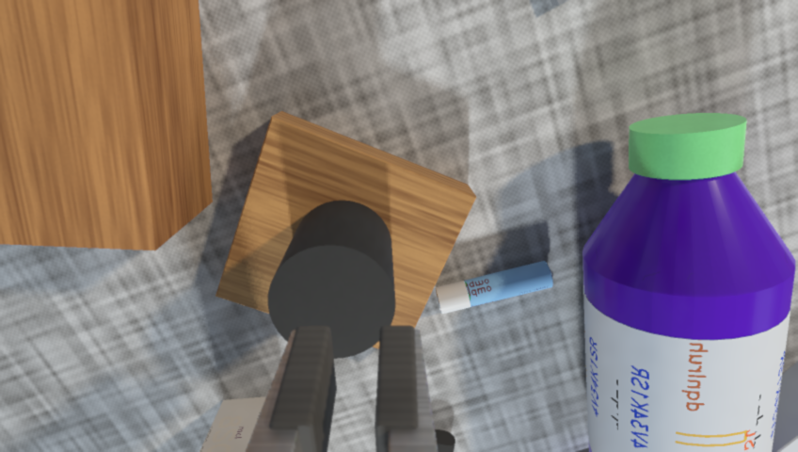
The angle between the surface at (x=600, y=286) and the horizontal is 78 degrees.
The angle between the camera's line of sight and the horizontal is 70 degrees.
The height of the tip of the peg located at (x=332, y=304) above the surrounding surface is 4.1 cm.
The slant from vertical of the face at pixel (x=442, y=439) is 1 degree.
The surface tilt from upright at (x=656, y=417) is 51 degrees.
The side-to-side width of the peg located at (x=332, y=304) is 3.4 cm.
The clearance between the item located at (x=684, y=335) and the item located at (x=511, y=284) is 1.1 cm.
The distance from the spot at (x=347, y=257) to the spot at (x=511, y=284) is 8.1 cm.
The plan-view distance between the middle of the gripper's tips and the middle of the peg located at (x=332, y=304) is 0.8 cm.
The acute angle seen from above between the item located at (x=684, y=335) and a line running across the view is 81 degrees.
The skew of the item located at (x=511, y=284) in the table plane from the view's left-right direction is 14 degrees.
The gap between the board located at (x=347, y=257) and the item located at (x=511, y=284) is 0.4 cm.
